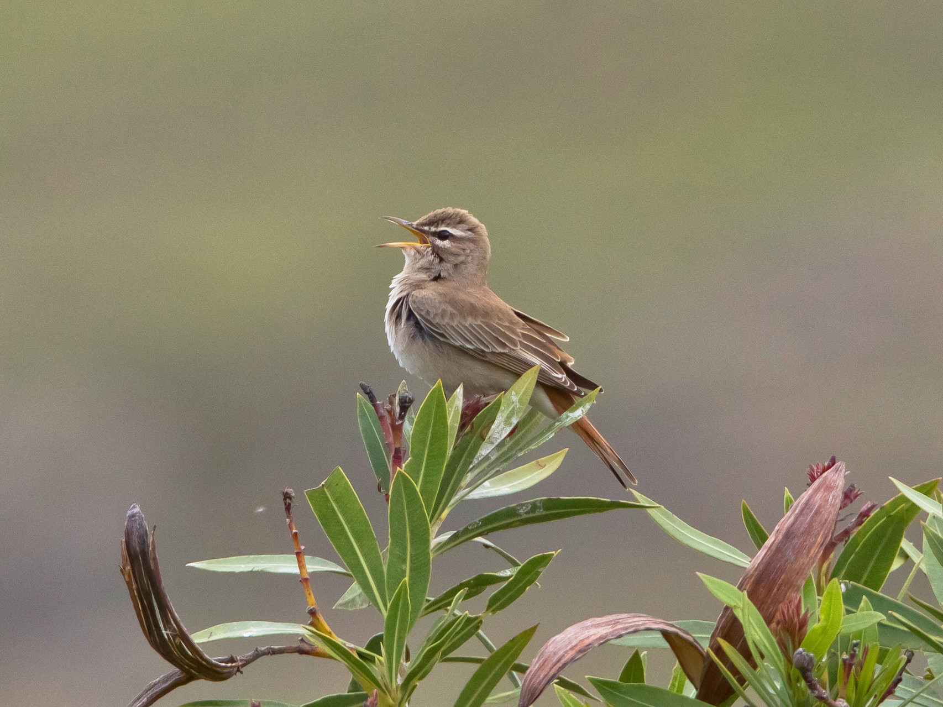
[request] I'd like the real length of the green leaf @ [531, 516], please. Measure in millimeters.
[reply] It's 89 mm long.
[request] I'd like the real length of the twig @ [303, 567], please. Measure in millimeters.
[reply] It's 56 mm long.
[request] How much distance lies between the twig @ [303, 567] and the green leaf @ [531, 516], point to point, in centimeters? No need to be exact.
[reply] 10 cm
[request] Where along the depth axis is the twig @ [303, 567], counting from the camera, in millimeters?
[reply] I'd estimate 555 mm.
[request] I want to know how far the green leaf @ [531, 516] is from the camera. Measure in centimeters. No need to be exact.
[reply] 60 cm or so.
